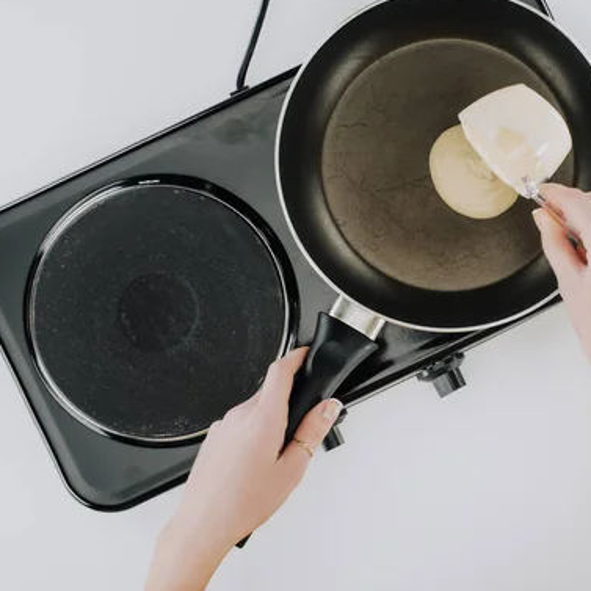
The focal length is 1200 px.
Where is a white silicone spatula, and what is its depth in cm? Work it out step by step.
Pixel: (519, 141)
Edges: (489, 94), (580, 239)
Span in pixels = sqrt((580 - 489)^2 + (239 - 94)^2) = 171 px
True span ≈ 11.3 cm
Depth = focal length * true span / span in pixels = 1200 * 11.3 / 171 = 79.3 cm
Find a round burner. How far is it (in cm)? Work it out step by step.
Pixel: (159, 309)
Edges: (68, 409), (246, 209)
Span in pixels = sqrt((246 - 68)^2 + (409 - 209)^2) = 268 px
True span ≈ 18.9 cm
Depth = focal length * true span / span in pixels = 1200 * 18.9 / 268 = 84.6 cm
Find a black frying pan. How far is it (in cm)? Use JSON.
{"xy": [389, 173], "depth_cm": 85.3}
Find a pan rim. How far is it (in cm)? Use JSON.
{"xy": [287, 102], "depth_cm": 81.6}
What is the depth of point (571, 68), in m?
0.846
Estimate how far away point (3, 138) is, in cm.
93.4
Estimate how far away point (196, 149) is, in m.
0.842
